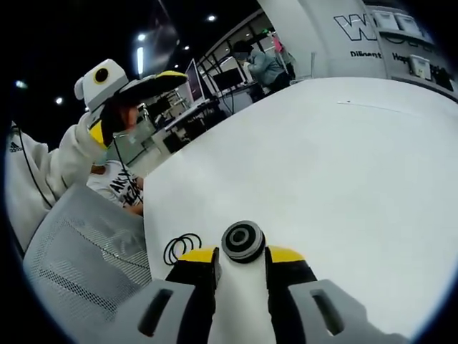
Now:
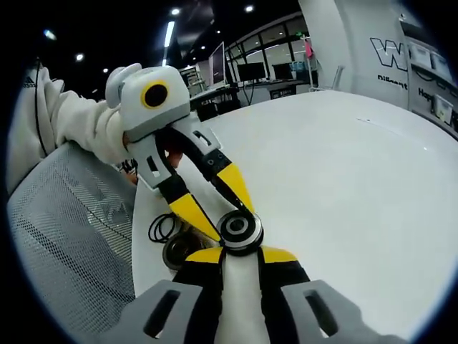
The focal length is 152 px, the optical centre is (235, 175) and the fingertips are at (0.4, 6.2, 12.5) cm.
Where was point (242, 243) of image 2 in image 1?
[245, 251]
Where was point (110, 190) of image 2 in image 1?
[118, 226]
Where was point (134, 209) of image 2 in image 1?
[146, 238]
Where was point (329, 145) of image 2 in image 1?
[314, 137]
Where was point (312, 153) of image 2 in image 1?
[299, 150]
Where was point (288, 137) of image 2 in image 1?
[273, 139]
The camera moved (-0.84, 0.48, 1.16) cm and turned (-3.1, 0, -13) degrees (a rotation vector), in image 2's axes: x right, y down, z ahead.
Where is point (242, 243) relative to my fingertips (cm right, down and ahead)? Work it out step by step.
Same point in image 1: (245, 251)
Lens distortion: too large to triangulate
Depth ≈ 11.3 cm
Right of the camera ≈ 0.5 cm
Down from the camera ≈ 5.4 cm
From the fingertips = (right, down, depth) - fingertips = (0.5, 5.4, 11.3) - (0.4, 6.2, 12.5) = (0.1, -0.8, -1.2) cm
Between the fingers? yes
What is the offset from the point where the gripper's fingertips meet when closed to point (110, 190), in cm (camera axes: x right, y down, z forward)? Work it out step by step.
Same point in image 1: (118, 226)
Lens distortion: too large to triangulate
Depth ≈ 21.5 cm
Right of the camera ≈ -23.9 cm
Down from the camera ≈ 2.9 cm
From the fingertips = (right, down, depth) - fingertips = (-23.9, 2.9, 21.5) - (0.4, 6.2, 12.5) = (-24.3, -3.3, 9.0) cm
Between the fingers? no
